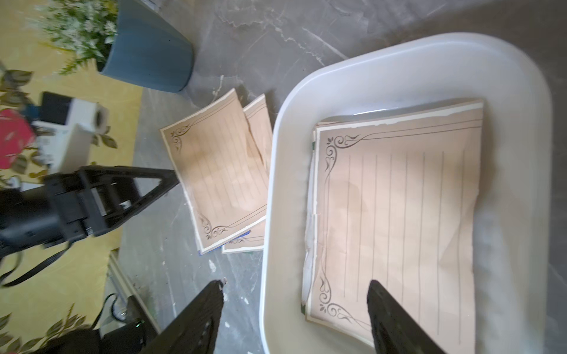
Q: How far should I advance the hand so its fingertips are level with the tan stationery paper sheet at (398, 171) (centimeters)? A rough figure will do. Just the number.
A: 9
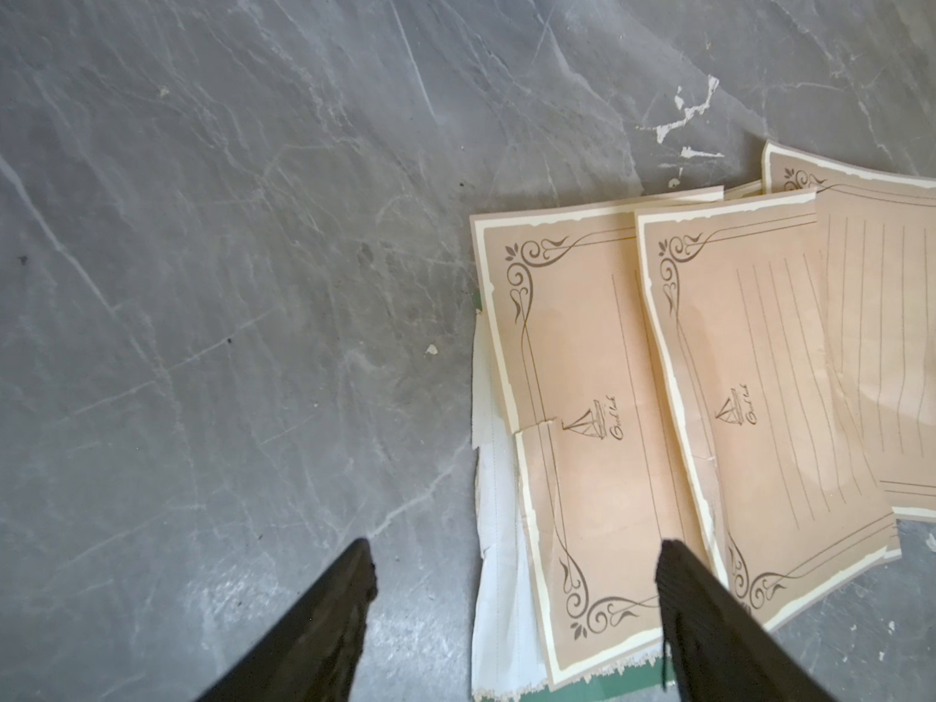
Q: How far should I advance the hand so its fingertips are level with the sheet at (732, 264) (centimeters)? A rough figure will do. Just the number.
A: 13
